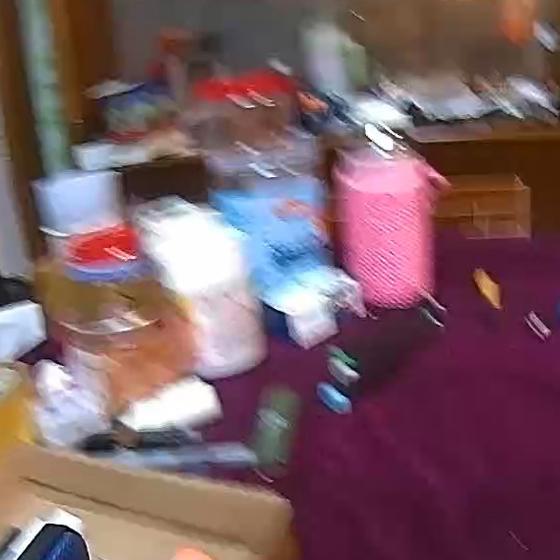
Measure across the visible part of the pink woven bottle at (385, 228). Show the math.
True span ≈ 8.5 cm
Opposite edges: (341, 228), (432, 228)
Apparent span = 432 - 341 = 91 px
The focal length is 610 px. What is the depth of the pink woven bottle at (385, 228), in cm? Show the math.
Depth = focal length · true span / apparent span = 610 · 8.5 / 91 = 57.0 cm
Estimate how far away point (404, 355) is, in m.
0.477
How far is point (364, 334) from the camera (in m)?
0.507
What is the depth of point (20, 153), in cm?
149.4
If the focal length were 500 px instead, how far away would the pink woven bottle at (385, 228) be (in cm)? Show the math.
Depth = focal length · true span / apparent span = 500 · 8.5 / 91 = 46.7 cm
